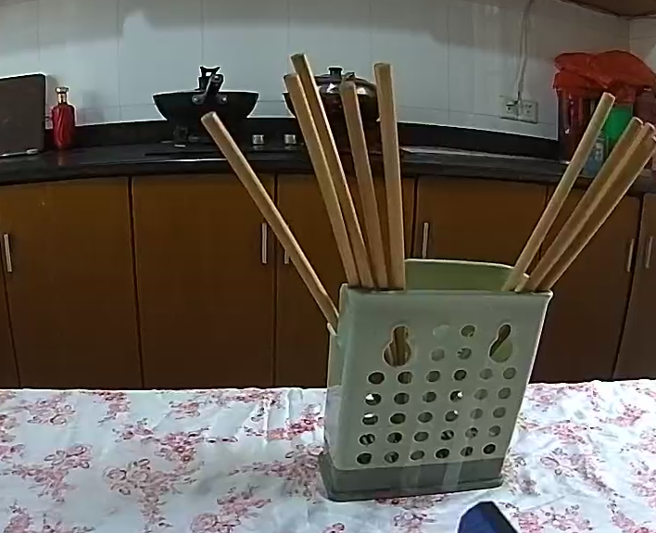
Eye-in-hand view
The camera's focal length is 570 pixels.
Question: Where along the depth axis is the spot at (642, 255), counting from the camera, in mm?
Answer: 1649 mm

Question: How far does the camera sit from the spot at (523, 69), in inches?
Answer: 79.4 in

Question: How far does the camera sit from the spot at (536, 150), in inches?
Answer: 81.7 in

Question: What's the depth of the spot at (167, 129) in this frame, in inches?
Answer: 73.1 in

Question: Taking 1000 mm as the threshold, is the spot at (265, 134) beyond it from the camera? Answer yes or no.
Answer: yes

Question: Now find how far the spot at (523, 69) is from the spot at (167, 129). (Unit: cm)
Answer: 133.3 cm

